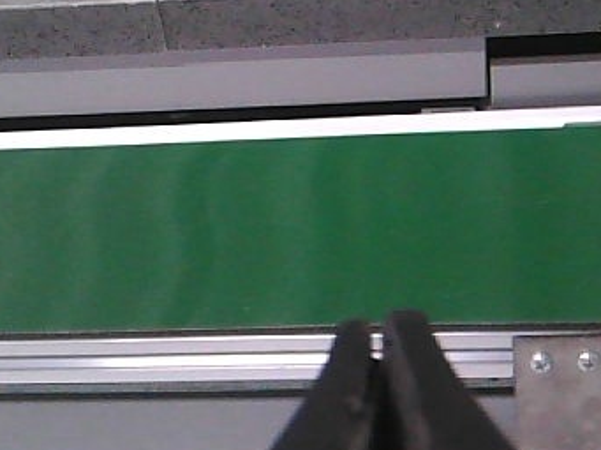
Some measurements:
- Must the end effector translate rightward to align with the metal bracket? True or false?
- True.
- Project the fingertip-to-metal bracket vector onto the approach axis: how long is it (centimeters)?
- 12.9cm.
